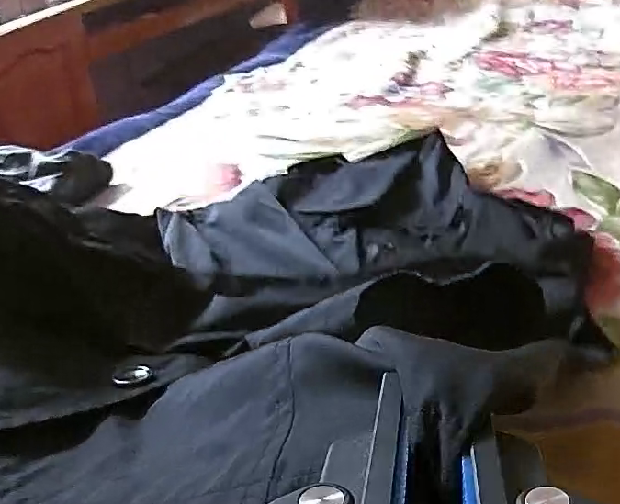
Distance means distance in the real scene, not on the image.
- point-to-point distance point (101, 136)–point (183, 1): 96.7 cm
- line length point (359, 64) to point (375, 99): 27.8 cm
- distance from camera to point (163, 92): 179.4 cm
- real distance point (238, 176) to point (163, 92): 113.2 cm
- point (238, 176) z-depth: 81.5 cm
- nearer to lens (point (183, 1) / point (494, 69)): point (494, 69)
